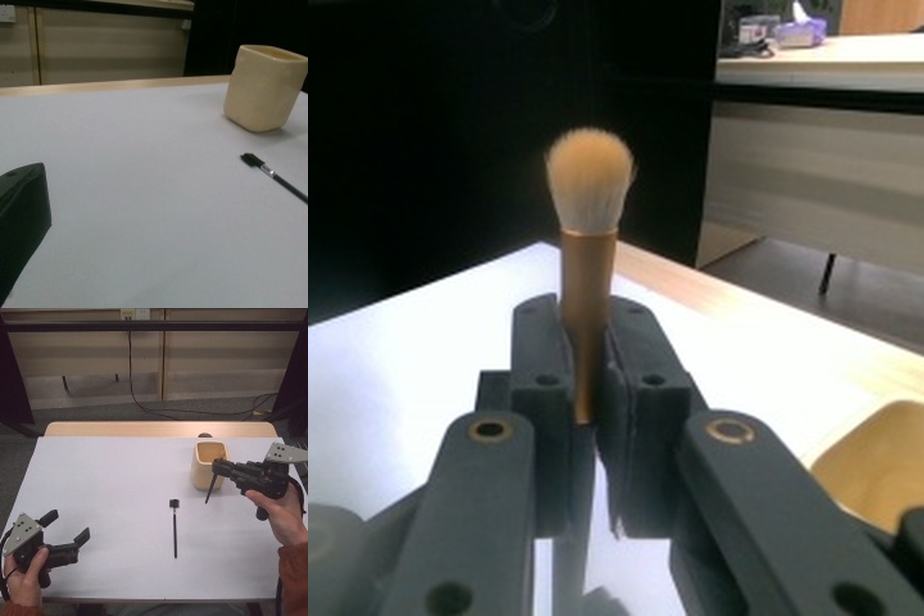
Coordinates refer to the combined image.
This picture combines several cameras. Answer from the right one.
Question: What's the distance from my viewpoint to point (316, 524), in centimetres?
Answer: 5.1 centimetres

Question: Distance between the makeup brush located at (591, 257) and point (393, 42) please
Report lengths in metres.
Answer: 1.290 metres

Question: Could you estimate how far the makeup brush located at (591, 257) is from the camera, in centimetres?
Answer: 8.9 centimetres

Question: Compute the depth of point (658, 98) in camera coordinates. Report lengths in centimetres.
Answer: 134.8 centimetres

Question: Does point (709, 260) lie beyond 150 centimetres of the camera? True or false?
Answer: True

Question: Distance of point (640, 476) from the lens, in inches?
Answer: 3.1 inches

